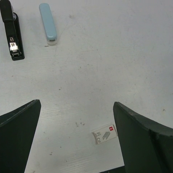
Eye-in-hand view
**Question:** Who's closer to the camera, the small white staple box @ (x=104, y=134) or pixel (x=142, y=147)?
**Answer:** pixel (x=142, y=147)

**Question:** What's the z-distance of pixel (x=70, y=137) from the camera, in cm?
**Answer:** approx. 33.5 cm

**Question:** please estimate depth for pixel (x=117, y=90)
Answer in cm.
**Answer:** approx. 39.2 cm

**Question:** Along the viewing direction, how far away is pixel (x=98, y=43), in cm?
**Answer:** approx. 42.8 cm

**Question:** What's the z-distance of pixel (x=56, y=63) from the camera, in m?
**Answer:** approx. 0.385 m

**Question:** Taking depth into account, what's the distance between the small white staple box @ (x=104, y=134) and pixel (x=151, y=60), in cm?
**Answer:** approx. 26.9 cm

